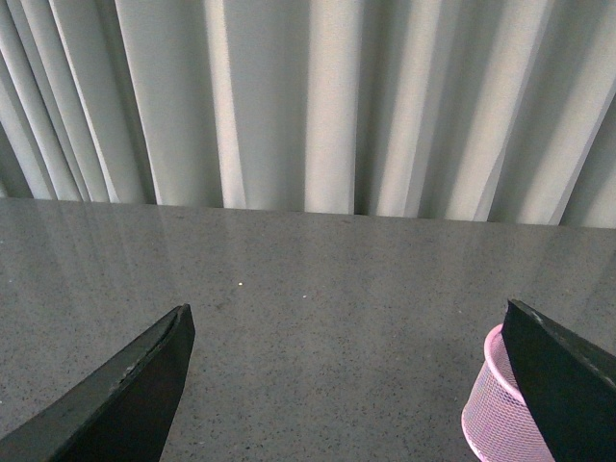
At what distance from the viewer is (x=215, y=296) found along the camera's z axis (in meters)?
0.487

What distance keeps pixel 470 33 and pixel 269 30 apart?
0.291 meters

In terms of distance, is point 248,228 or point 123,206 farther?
point 123,206

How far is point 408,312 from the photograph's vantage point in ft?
1.540

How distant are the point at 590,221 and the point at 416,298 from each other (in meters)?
0.429

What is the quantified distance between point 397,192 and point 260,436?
1.482ft

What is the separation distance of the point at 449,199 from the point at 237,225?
1.235 feet

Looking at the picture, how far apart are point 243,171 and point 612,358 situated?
1.955 ft

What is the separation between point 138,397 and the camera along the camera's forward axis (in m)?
0.073

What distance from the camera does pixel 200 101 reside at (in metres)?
0.622

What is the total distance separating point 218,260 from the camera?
1.820ft

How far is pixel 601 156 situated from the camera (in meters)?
0.618

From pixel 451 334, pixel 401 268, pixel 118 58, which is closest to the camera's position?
pixel 451 334

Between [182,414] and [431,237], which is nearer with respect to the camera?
[182,414]

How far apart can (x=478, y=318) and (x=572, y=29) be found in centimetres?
43.1

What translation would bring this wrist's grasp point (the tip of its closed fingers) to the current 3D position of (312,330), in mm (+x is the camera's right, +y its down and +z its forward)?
(-4, 87, 340)

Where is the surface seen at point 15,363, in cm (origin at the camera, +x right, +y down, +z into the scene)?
(-30.2, 13.1, 39.3)

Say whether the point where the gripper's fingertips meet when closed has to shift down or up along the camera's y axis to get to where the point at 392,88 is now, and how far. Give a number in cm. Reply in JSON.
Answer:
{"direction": "up", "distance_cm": 24.6}

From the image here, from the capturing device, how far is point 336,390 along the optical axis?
0.374m

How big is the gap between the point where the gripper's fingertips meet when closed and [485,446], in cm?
28.7

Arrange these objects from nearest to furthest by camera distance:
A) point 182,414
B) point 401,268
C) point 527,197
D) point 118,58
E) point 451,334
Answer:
point 182,414 → point 451,334 → point 401,268 → point 118,58 → point 527,197

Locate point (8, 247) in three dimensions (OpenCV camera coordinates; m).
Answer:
(-0.456, 0.017, 0.578)

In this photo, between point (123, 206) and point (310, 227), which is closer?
point (310, 227)

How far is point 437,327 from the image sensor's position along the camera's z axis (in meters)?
0.448

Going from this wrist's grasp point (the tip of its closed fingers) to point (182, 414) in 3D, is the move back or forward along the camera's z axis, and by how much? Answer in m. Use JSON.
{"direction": "forward", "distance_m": 0.247}

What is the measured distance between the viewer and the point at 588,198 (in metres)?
0.661

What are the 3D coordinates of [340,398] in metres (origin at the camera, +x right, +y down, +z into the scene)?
(0.031, 0.155, 0.365)
